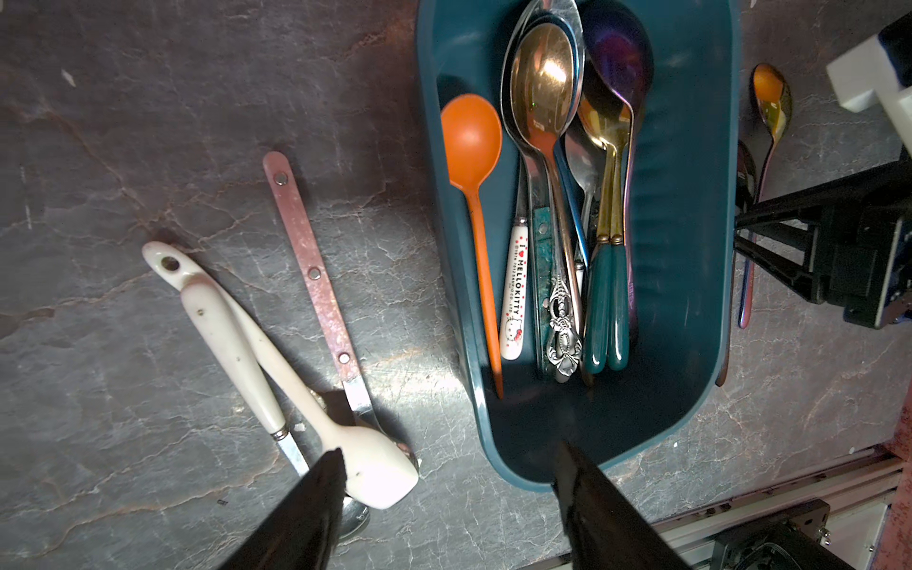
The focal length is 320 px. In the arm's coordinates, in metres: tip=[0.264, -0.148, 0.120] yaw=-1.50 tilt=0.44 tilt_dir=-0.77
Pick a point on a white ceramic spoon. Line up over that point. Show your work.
White ceramic spoon: at (381, 473)
Spot straight below the gripper: (394, 338)
Error right in the image: about -0.014 m
Error up in the image: about -0.065 m
Image right, in the arm's axes = (cos(yaw), sin(yaw)) = (cos(-1.50), sin(-1.50)) = (0.071, -0.997)
Image up, in the arm's axes = (-sin(yaw), cos(yaw)) = (0.997, 0.071)
Move = error right * image right + error up * image up = -0.014 * (0.071, -0.997) + (-0.065) * (0.997, 0.071) = (-0.066, 0.009) m
Target = tip + move = (0.264, -0.148) + (-0.066, 0.009) = (0.198, -0.139) m
Distance to move = sqrt((-0.066)^2 + 0.009^2) = 0.067 m
Lined up to begin with (within 0.02 m)? 0.067 >= 0.02, so no
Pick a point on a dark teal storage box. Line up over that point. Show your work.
Dark teal storage box: at (641, 402)
Spot straight below the gripper: (394, 338)
Error right in the image: about 0.152 m
Error up in the image: about -0.044 m
Image right, in the arm's axes = (cos(yaw), sin(yaw)) = (cos(-1.50), sin(-1.50)) = (0.071, -0.997)
Image up, in the arm's axes = (-sin(yaw), cos(yaw)) = (0.997, 0.071)
Move = error right * image right + error up * image up = 0.152 * (0.071, -0.997) + (-0.044) * (0.997, 0.071) = (-0.033, -0.155) m
Target = tip + move = (0.264, -0.148) + (-0.033, -0.155) = (0.231, -0.303) m
Distance to move = sqrt((-0.033)^2 + (-0.155)^2) = 0.158 m
Lined up to begin with (within 0.02 m)? 0.158 >= 0.02, so no
